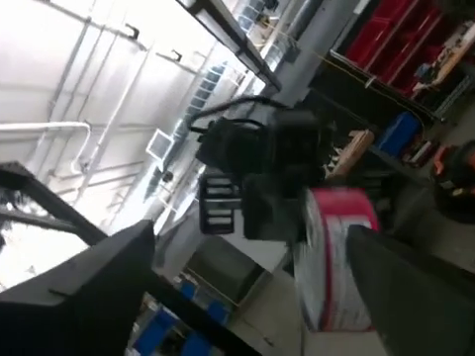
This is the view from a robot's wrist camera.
<question>How should I move, left or right, to get my gripper in line with the held red tin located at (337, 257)?</question>
<answer>right</answer>
<question>Distance from the jaw tips to the held red tin along the approach axis in inches? Digits only.</question>
<answer>1.8</answer>
